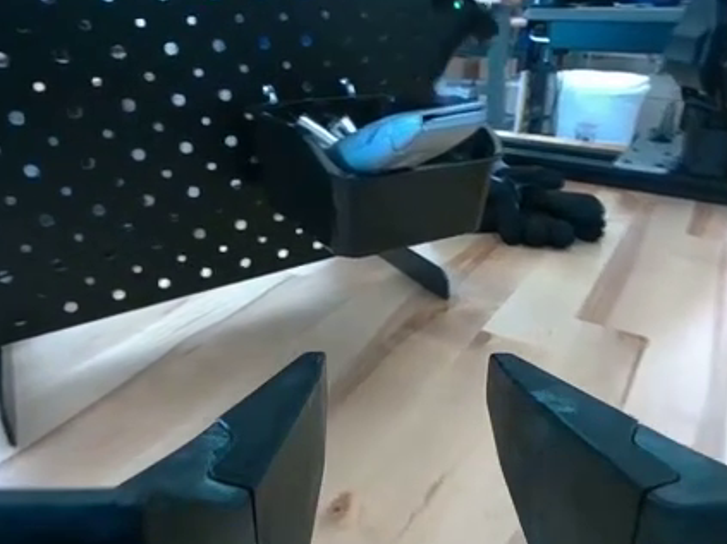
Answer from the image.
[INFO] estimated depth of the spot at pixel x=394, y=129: 0.206 m
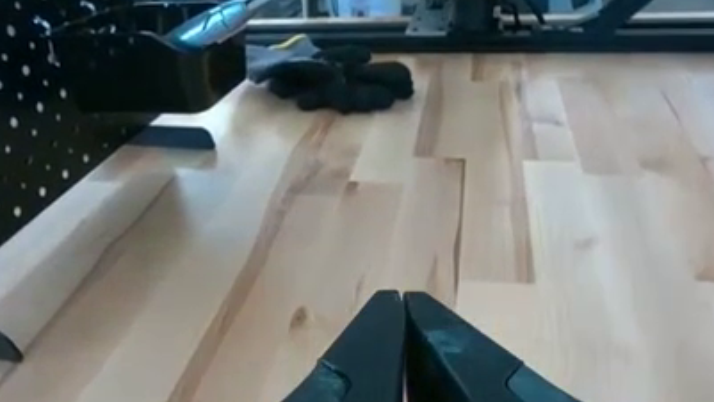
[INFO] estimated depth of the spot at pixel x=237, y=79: 0.417 m
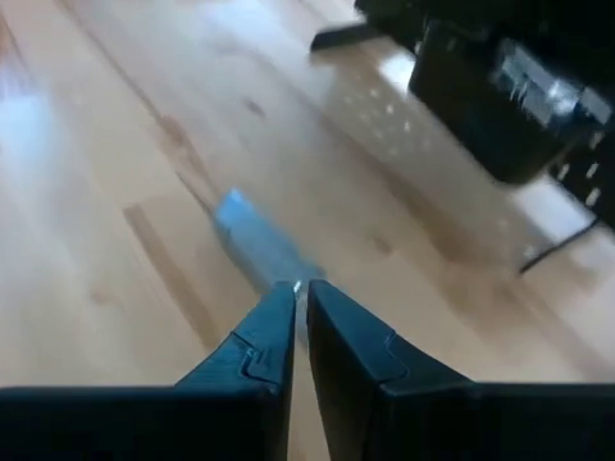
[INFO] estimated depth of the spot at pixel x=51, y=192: 0.243 m
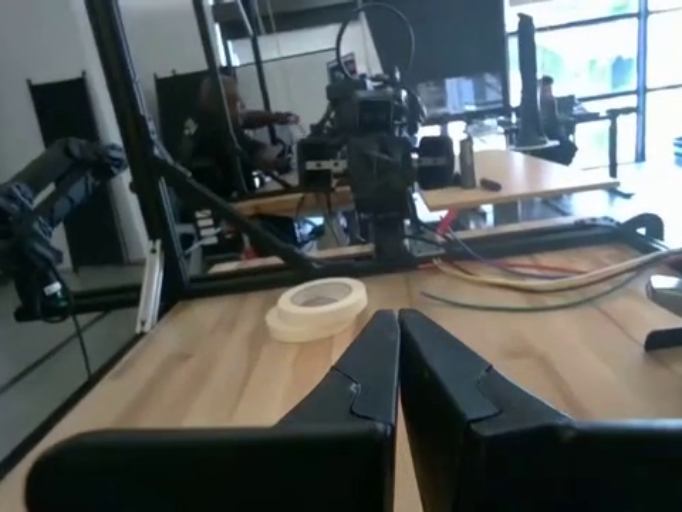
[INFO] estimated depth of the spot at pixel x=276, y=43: 4.607 m
